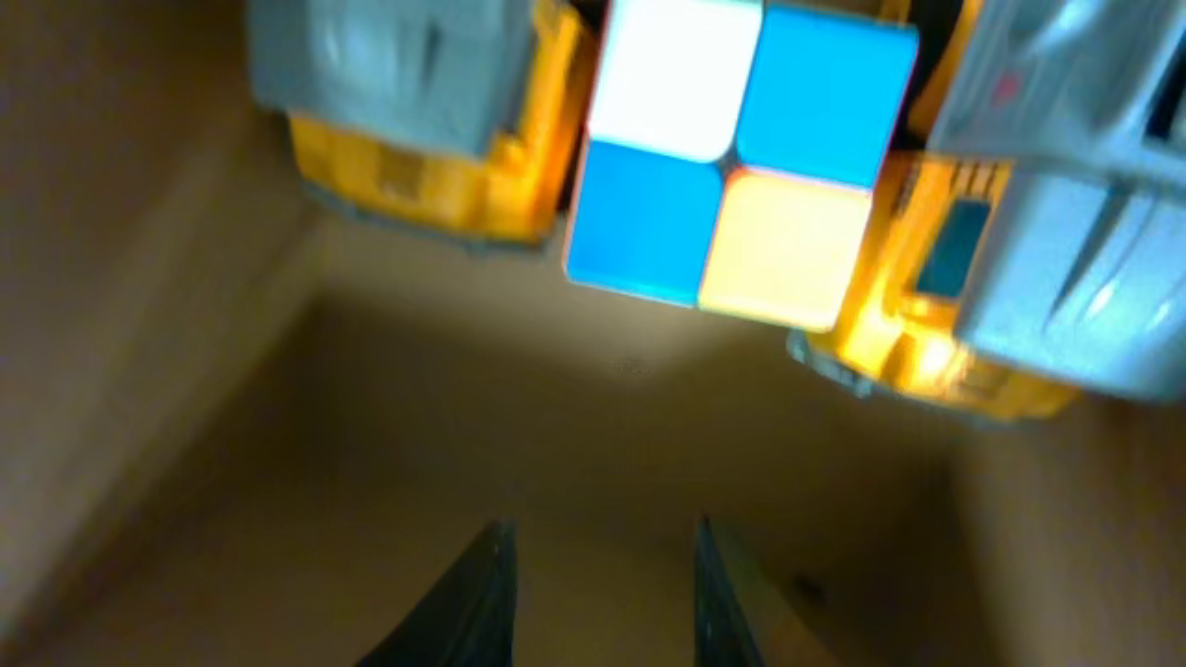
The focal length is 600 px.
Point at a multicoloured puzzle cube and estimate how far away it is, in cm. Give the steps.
Position in the image: (751, 89)
Edges: (588, 126), (874, 181)
Apparent size = √((874 - 588)² + (181 - 126)²) = 291 px
Actual size ≈ 5.0 cm
Depth = focal length · actual size / apparent size = 600 · 5.0 / 291 = 10.3 cm
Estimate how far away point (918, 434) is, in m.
0.163
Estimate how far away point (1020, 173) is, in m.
0.088
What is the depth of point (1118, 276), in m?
0.087
